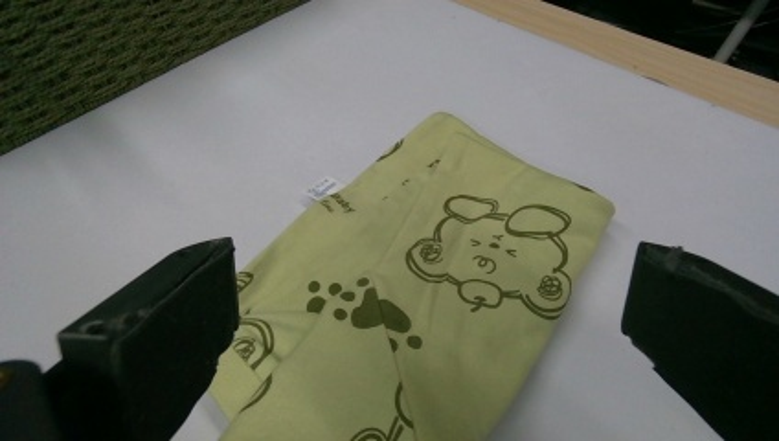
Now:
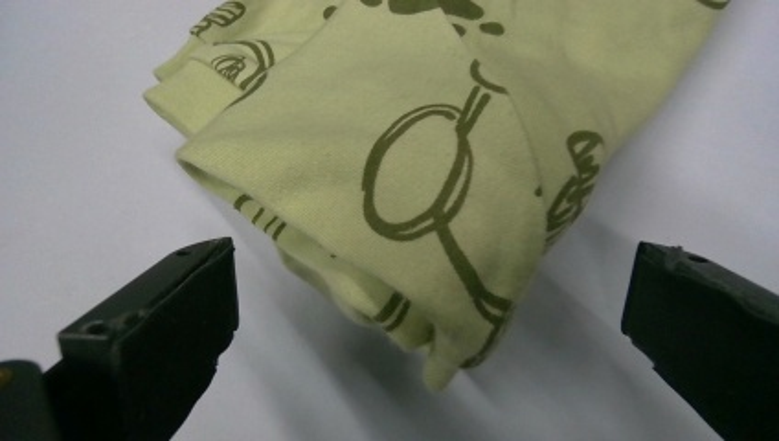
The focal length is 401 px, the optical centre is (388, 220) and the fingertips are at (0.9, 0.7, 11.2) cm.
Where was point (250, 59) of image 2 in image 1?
[258, 342]
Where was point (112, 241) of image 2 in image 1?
out of view
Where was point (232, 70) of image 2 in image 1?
[246, 352]
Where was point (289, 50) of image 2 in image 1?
[284, 340]
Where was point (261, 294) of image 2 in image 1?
out of view
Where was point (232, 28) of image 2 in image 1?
[243, 294]
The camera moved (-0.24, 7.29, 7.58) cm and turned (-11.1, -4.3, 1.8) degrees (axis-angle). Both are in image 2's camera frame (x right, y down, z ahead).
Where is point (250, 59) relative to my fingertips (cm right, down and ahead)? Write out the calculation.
Same point in image 1: (258, 342)
Lens distortion: small
Without the rotation = (258, 342) rotated by (11.1, 4.3, -1.8) degrees = (297, 263)
Disparity in y = 263 - 59 = 204 px
Pixels from centre = 263 - 220 = 43 px
Depth = (focal length · move down - pixels from centre · move ahead) / disparity = (401 · 7.29 - 43 · 7.58) / 204 = (2923.29 - 325.94) / 204 = 2597.35 / 204 = 12.7 cm
Right of the camera = (x - centre x) · depth / focal length = (250 - 388) · 12.7 / 401 = -4.4 cm
Down from the camera = (y - centre y) · depth / focal length = (59 - 220) · 12.7 / 401 = -5.1 cm
From the fingertips = (right, down, depth) - fingertips = (-4.4, -5.1, 12.7) - (0.9, 0.7, 11.2) = (-5.3, -5.8, 1.5) cm
Is that point where the fingertips would close? no
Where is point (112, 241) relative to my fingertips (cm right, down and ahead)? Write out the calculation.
Same point in image 1: out of view, so can't triangulate
Depth by eye ≈ 14.2 cm
Right of the camera = (x - centre x) · depth / focal length = (112 - 388) · 14.2 / 401 = -9.8 cm
Down from the camera = (y - centre y) · depth / focal length = (241 - 220) · 14.2 / 401 = 0.7 cm
From the fingertips = (right, down, depth) - fingertips = (-9.8, 0.7, 14.2) - (0.9, 0.7, 11.2) = (-10.7, 0.0, 3.0) cm
Is that point where the fingertips would close? no
